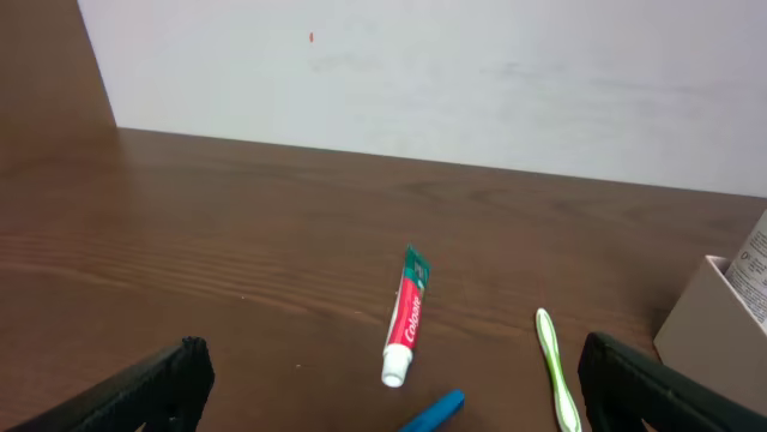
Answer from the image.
> Were the box @ (712, 336) exchanged with an item placed at the very middle of the picture, in which direction, right or left, would the item be carried?
right
> Say someone nudges the box @ (712, 336) straight away from the middle of the picture. Would it slide right or left?
right
